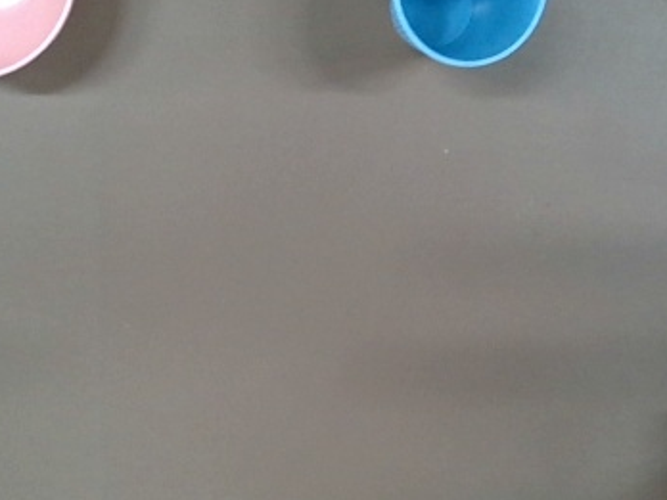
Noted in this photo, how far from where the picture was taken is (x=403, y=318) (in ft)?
1.776

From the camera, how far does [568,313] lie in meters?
0.550

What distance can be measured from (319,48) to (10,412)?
0.342 metres

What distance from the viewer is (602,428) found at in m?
0.572

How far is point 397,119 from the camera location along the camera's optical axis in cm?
51.1

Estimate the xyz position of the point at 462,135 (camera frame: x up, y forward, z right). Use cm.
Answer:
(8.0, 51.6, 8.9)

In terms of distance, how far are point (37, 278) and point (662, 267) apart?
1.478 ft

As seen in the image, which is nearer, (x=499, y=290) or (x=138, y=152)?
(x=138, y=152)

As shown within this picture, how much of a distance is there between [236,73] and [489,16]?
16.8cm

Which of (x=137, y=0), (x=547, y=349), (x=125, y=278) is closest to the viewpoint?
(x=137, y=0)

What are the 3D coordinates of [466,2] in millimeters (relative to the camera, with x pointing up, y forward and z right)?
(163, 492, 88)

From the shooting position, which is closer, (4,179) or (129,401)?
(4,179)

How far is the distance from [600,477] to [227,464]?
11.48 inches

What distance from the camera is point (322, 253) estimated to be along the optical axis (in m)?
0.527

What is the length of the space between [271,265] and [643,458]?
0.329 meters

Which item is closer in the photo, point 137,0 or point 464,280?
point 137,0

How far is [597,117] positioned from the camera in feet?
1.707

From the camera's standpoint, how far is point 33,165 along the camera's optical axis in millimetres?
499

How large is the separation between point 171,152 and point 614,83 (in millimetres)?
308

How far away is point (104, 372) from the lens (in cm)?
53.3

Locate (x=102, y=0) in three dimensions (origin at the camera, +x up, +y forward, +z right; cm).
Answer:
(16.2, 48.0, -15.0)

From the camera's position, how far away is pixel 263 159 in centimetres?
51.0

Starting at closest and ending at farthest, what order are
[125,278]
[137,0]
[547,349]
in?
[137,0]
[125,278]
[547,349]
